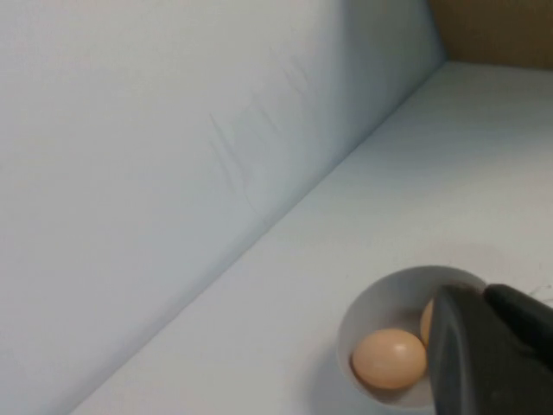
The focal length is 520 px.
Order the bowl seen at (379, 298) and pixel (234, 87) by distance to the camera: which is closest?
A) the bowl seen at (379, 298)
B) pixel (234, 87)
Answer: A)
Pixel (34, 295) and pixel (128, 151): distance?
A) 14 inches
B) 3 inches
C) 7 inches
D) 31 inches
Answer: C)
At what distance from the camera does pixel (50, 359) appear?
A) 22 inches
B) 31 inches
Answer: A)
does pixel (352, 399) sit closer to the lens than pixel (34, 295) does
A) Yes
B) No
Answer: A)
